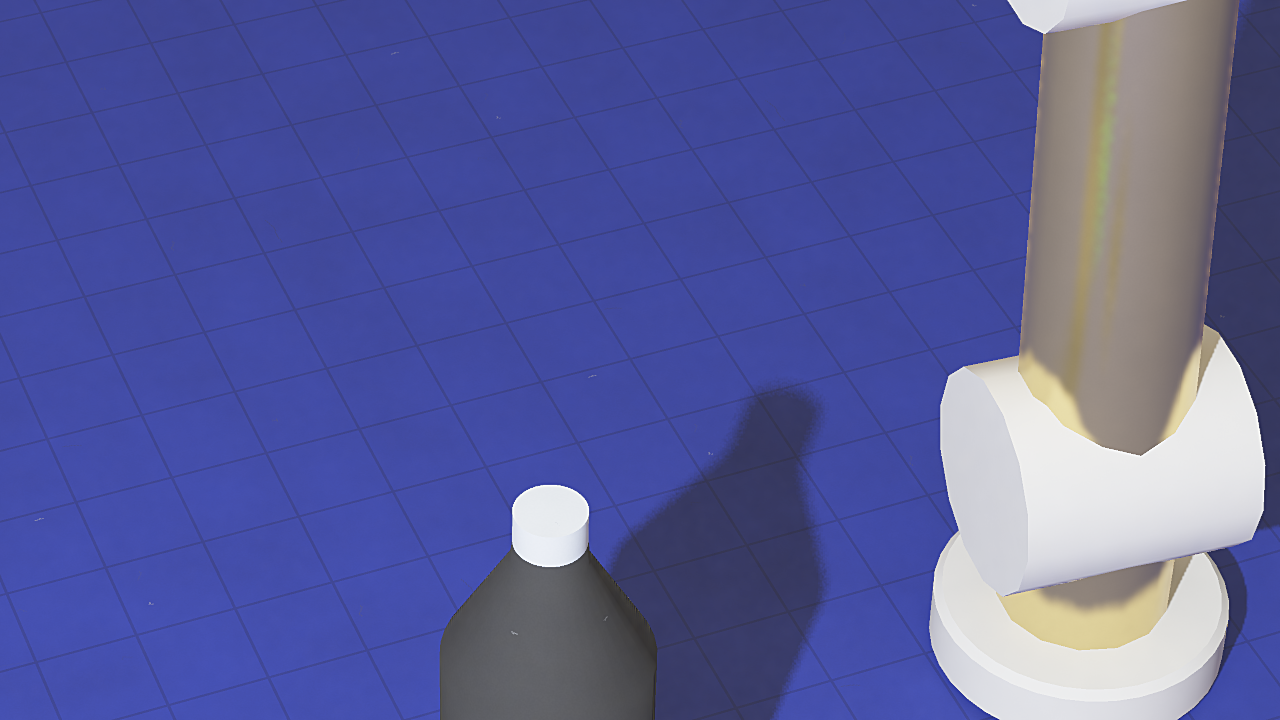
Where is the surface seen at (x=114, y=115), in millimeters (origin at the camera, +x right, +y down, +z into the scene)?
(-294, -137, 2253)

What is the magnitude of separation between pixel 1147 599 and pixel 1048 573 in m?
0.08

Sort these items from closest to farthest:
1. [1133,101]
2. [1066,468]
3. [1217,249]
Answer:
[1133,101], [1066,468], [1217,249]

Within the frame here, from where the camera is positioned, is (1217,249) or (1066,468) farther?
(1217,249)

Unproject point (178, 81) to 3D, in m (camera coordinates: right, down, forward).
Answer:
(-0.261, -0.158, 2.278)

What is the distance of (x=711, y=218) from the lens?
2.20 m

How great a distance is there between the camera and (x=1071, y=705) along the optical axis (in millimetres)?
1892

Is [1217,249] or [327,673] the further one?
[1217,249]

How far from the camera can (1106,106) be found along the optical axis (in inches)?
67.63

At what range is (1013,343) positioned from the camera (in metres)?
2.13

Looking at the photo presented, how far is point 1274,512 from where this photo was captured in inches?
80.09

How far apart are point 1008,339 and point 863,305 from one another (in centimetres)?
8.0

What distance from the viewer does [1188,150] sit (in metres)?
1.73

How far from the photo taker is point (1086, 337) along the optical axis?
179.3cm

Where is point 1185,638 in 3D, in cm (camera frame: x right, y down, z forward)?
(26.0, 13.3, 191.6)

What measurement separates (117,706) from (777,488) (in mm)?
356

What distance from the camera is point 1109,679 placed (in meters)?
1.89

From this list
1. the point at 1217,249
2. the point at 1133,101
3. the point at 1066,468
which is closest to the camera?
the point at 1133,101

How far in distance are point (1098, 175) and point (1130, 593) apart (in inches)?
9.55

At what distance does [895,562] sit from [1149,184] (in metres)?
0.33

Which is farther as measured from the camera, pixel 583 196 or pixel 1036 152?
pixel 583 196

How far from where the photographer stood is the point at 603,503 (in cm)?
202.7

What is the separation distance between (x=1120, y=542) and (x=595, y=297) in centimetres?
40.7
